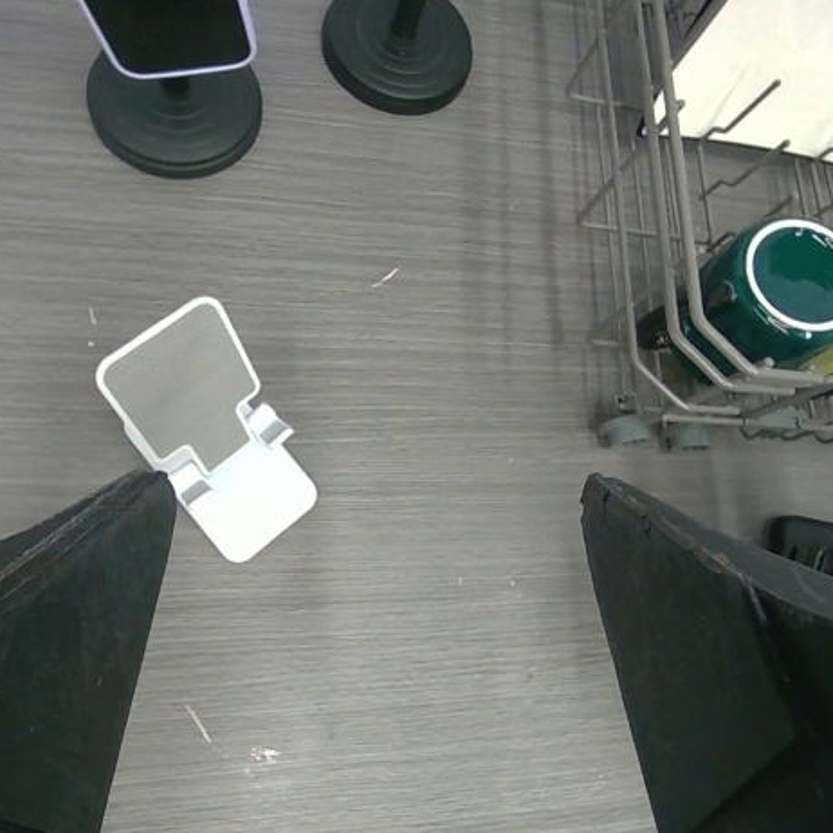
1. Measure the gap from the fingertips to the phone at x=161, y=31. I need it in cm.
30.1 centimeters in a straight line.
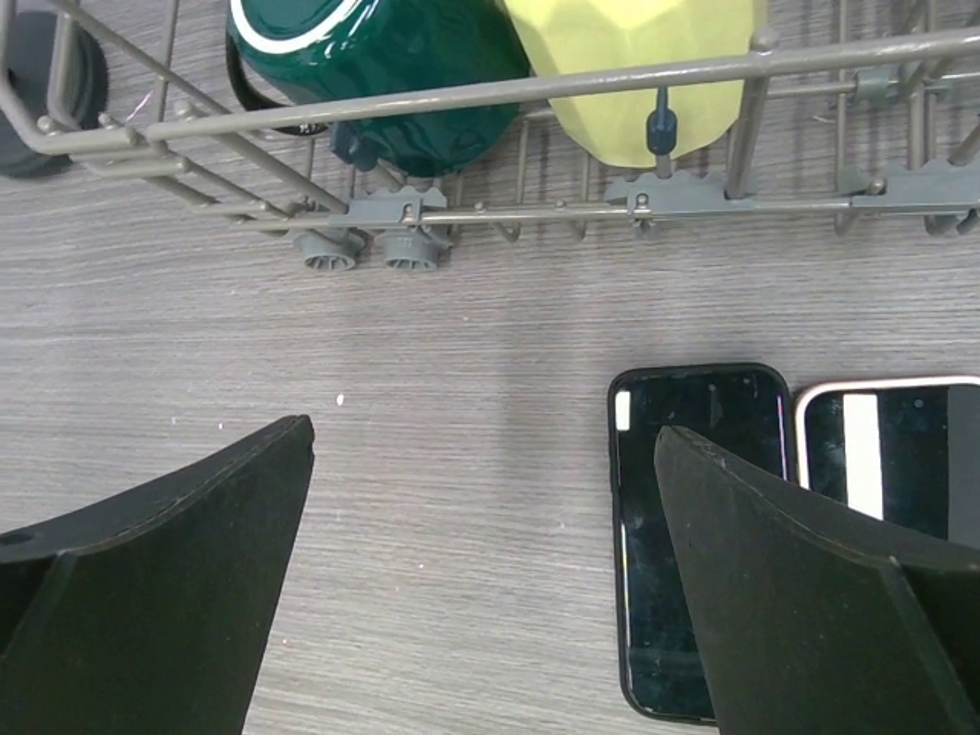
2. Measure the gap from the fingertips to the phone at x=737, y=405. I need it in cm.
14.7 centimeters in a straight line.
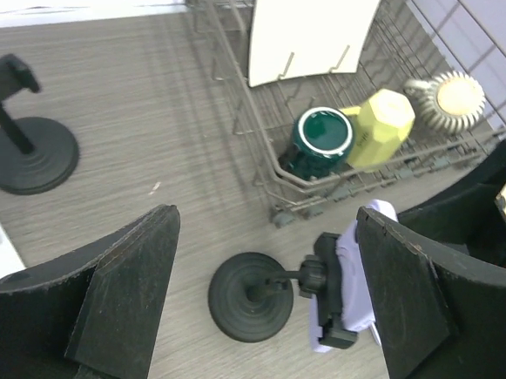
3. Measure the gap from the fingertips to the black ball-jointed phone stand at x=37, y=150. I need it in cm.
42.6 centimeters in a straight line.
